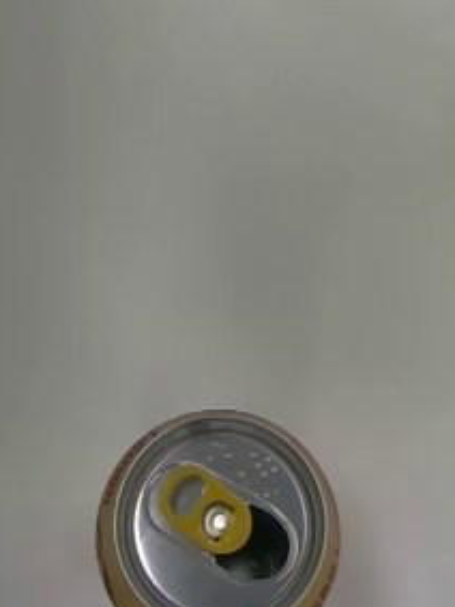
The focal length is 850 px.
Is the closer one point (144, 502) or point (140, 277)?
point (144, 502)

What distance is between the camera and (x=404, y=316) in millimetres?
384

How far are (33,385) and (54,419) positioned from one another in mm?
18

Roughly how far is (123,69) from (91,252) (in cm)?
10.6

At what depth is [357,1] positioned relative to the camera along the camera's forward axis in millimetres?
460

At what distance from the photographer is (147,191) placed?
40.0 centimetres

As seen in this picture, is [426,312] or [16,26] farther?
[16,26]

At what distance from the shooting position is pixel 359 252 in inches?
15.60

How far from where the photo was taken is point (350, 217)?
40.3 cm

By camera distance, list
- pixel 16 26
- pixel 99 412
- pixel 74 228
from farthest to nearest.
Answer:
pixel 16 26
pixel 74 228
pixel 99 412

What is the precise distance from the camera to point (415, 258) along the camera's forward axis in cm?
39.7

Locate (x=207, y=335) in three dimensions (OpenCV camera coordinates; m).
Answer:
(-0.009, 0.013, 0.374)

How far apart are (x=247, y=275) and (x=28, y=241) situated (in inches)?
3.97

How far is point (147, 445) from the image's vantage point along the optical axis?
22.7cm

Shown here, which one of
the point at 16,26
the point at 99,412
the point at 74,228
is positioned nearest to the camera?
the point at 99,412

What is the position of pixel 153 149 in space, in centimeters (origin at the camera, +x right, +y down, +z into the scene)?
(-3.6, -7.6, 41.0)

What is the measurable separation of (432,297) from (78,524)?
184 mm

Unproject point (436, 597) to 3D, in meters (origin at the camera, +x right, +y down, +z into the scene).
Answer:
(0.081, 0.113, 0.337)

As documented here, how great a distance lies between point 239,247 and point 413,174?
0.10 metres

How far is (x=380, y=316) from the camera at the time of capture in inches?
15.10

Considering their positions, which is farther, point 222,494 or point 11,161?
point 11,161

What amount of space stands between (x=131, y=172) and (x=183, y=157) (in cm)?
2.6

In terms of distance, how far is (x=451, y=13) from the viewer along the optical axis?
461 millimetres
